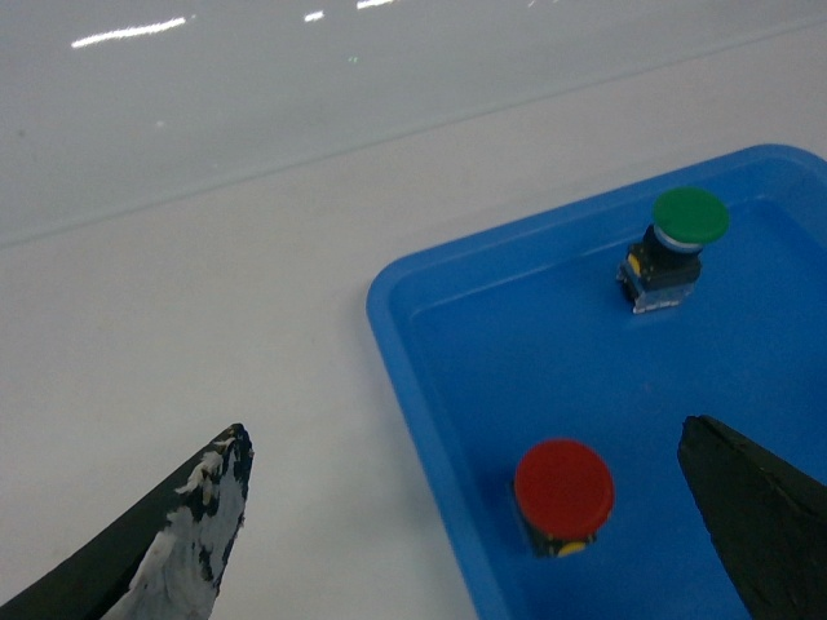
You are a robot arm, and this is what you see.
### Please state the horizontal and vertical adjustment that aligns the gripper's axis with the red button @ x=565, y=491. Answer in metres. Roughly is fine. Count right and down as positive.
+0.05, +0.09

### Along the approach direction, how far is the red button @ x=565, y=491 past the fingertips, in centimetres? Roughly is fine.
7

